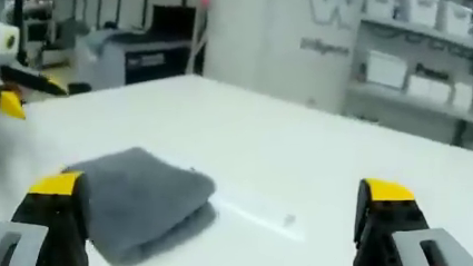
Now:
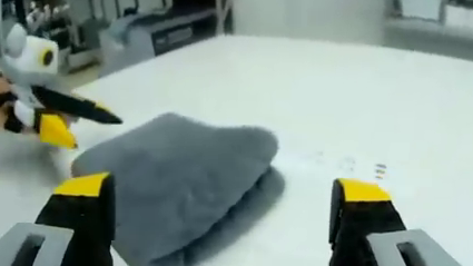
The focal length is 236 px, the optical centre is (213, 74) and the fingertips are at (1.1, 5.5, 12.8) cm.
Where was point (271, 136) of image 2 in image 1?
[210, 180]
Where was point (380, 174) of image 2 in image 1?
[288, 223]
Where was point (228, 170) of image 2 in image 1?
[177, 199]
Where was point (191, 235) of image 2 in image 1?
[148, 236]
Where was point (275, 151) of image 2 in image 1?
[212, 192]
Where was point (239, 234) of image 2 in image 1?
[180, 243]
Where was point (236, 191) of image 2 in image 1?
[180, 213]
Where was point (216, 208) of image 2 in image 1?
[166, 221]
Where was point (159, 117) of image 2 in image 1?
[129, 149]
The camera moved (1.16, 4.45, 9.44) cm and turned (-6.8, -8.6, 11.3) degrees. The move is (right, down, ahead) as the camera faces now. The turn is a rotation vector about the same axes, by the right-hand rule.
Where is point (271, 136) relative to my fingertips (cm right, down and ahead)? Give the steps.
Match in image 1: (210, 180)
Lens distortion: small
Corrected for the turn = (210, 180) rotated by (6.8, 8.6, -11.3) degrees = (262, 145)
Shift in x = 262 - 271 = -9 px, too small to triangulate
Depth ~ 24.2 cm
Right of the camera ~ 6.1 cm
Down from the camera ~ 6.6 cm
Offset = (right, down, depth) - fingertips = (6.1, 6.6, 24.2) - (1.1, 5.5, 12.8) = (5.0, 1.1, 11.4) cm
Would the fingertips close on that exact spot? no
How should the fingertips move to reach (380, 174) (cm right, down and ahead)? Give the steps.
Match in image 1: (288, 223)
Lens distortion: too large to triangulate
Depth ~ 20.0 cm
Right of the camera ~ 18.7 cm
Down from the camera ~ 11.3 cm
Offset = (right, down, depth) - fingertips = (18.7, 11.3, 20.0) - (1.1, 5.5, 12.8) = (17.6, 5.8, 7.2) cm
Would the fingertips close on that exact spot? no
